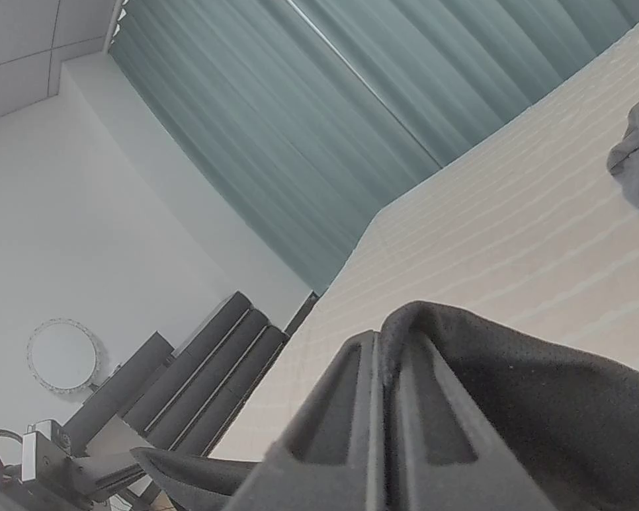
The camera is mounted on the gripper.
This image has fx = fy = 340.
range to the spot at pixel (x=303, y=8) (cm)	152.3
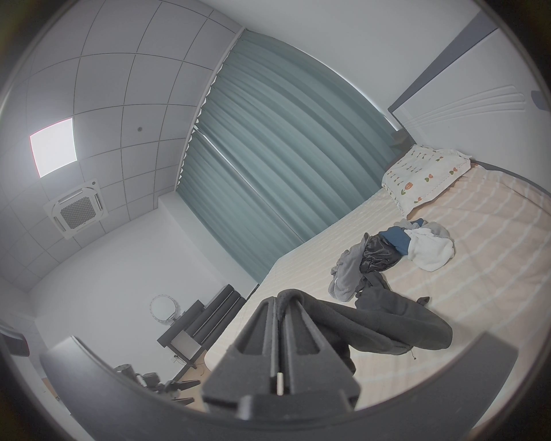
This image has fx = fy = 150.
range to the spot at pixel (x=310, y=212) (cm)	184.9
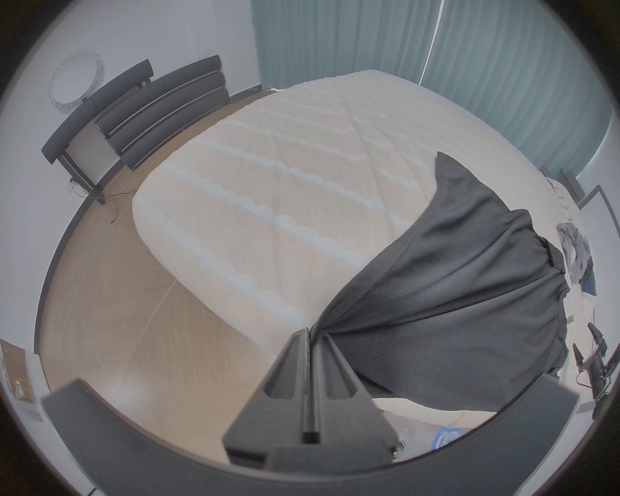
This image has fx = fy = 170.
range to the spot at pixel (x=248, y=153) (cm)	23.3
